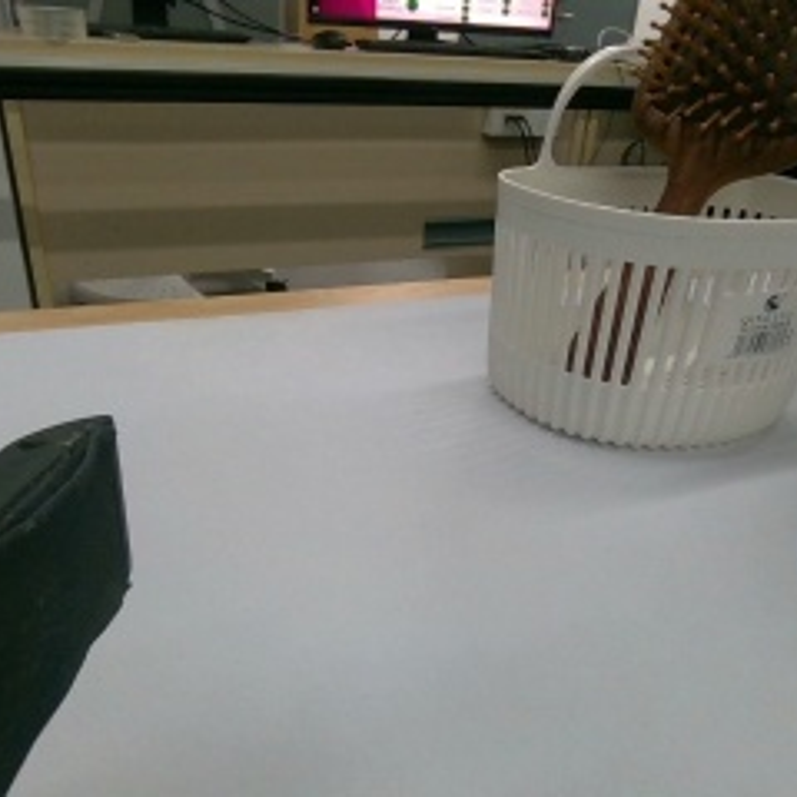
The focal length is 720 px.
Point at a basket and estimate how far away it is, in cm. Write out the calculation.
Location: (715, 353)
Endpoints: (500, 173), (795, 382)
Size in the image = sqrt((795 - 500)**2 + (382 - 173)**2) = 362 px
Actual size ~ 15.7 cm
Depth = focal length * actual size / size in the image = 720 * 15.7 / 362 = 31.2 cm
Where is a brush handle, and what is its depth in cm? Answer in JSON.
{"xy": [649, 280], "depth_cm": 27.4}
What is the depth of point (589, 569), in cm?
23.7
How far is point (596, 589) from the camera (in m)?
0.229
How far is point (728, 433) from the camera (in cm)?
31.0
